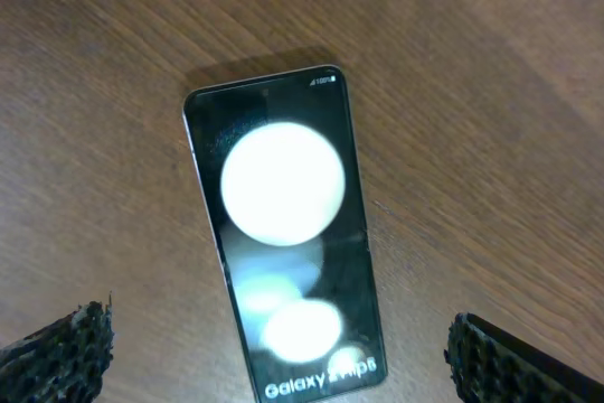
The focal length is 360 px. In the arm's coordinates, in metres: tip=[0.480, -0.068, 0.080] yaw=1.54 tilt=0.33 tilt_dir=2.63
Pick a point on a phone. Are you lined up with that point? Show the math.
Phone: pixel (270, 132)
Spot straight below the gripper: (256, 238)
Offset right in the picture ≈ 0.006 m
Offset up in the picture ≈ 0.054 m
Picture right, in the arm's axes = (cos(yaw), sin(yaw)) = (cos(1.54), sin(1.54)) = (0.031, 1.000)
Picture up, in the arm's axes = (-sin(yaw), cos(yaw)) = (-1.000, 0.031)
Move = offset right × picture right + offset up × picture up = 0.006 × (0.031, 1.000) + 0.054 × (-1.000, 0.031) = (-0.054, 0.008) m
New position = tip + move = (0.480, -0.068) + (-0.054, 0.008) = (0.426, -0.060) m
Distance to move = √((-0.054)² + 0.008²) = 0.055 m
Lined up (within 0.02 m)? 0.055 ≥ 0.02, so no
